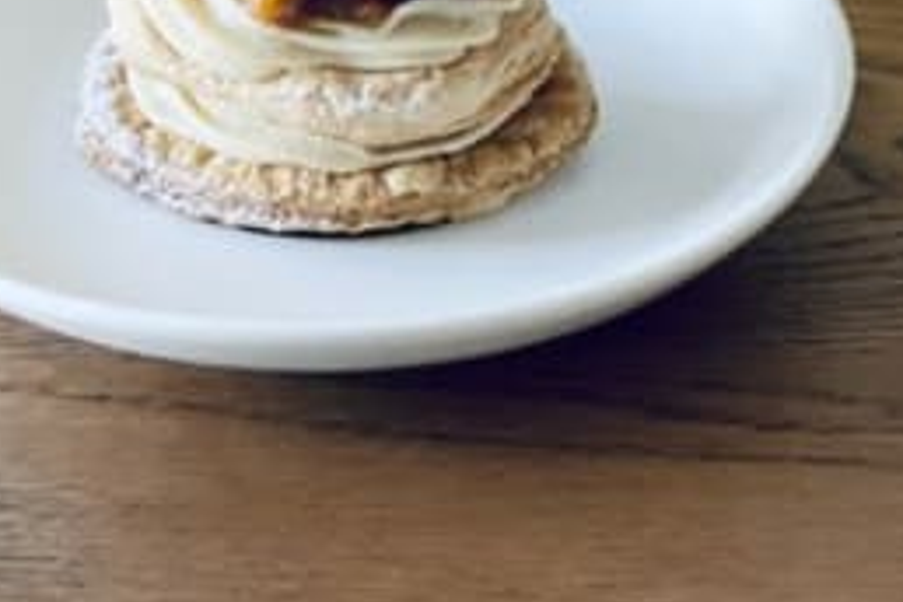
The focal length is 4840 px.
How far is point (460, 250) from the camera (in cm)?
68.8
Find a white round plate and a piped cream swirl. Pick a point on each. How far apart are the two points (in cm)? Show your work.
White round plate: pixel (236, 299), depth ~ 67.3 cm
Piped cream swirl: pixel (323, 64), depth ~ 69.1 cm
Difference across the image ~ 3.5 cm
Depth difference = 69.1 - 67.3 = 1.8 cm
Straight-line distance = sqrt(difference across the image**2 + depth difference**2) = sqrt(3.5**2 + 1.8**2) = 3.9 cm
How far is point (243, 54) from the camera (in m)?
0.691
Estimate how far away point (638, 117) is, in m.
0.717
